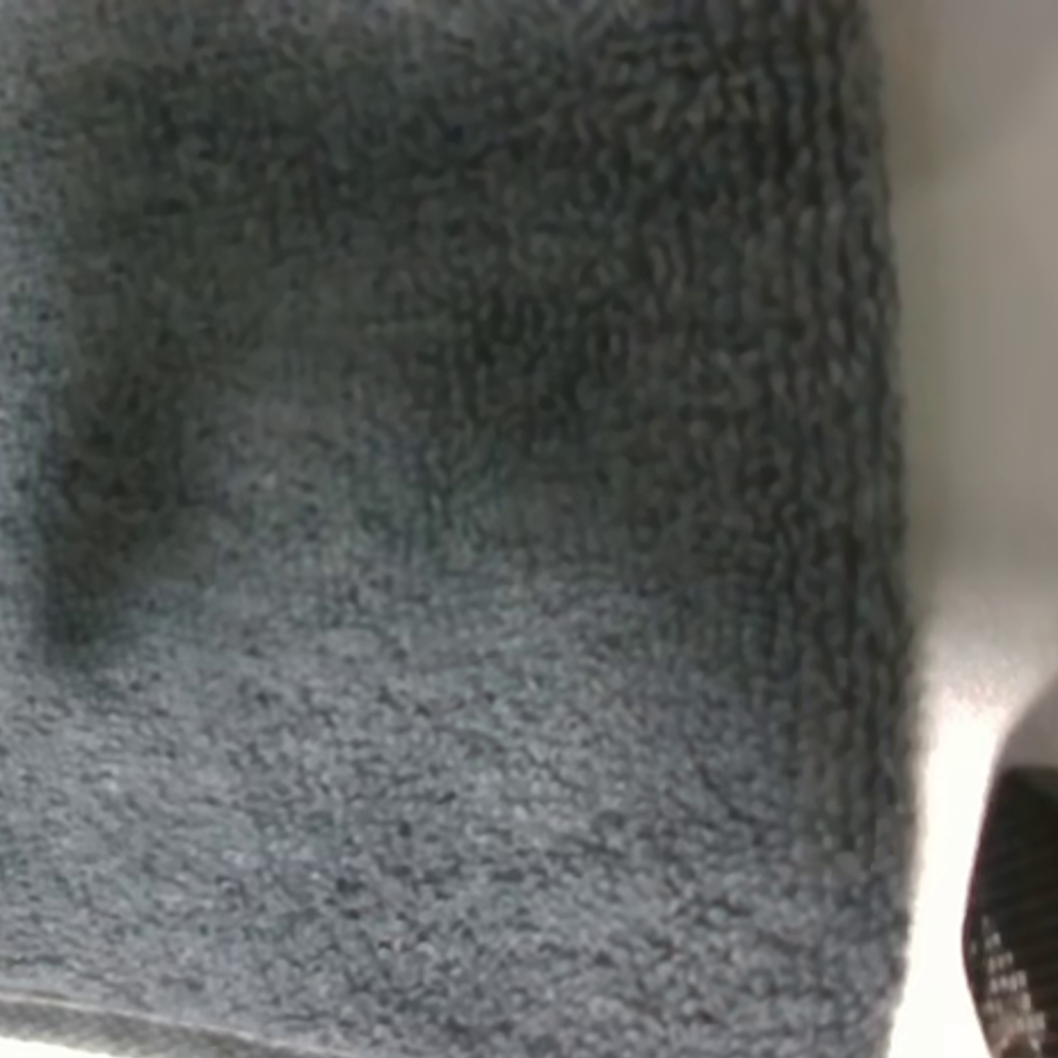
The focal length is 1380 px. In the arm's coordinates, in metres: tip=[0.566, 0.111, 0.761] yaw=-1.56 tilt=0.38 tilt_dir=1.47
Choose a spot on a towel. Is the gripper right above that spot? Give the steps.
Towel: at (316, 574)
Where the gripper would land: (458, 817)
Offset right in the image ≈ -0.016 m
Offset up in the image ≈ 0.022 m
Image right, in the arm's axes = (cos(yaw), sin(yaw)) = (cos(-1.56), sin(-1.56)) = (0.011, -1.000)
Image up, in the arm's axes = (-sin(yaw), cos(yaw)) = (1.000, 0.011)
Move = offset right × image right + offset up × image up = -0.016 × (0.011, -1.000) + 0.022 × (1.000, 0.011) = (0.022, 0.016) m
New position = tip + move = (0.566, 0.111) + (0.022, 0.016) = (0.588, 0.127) m
Length of the move = √(0.022² + 0.016²) = 0.027 m
Lined up (within 0.02 m)? 0.027 ≥ 0.02, so no
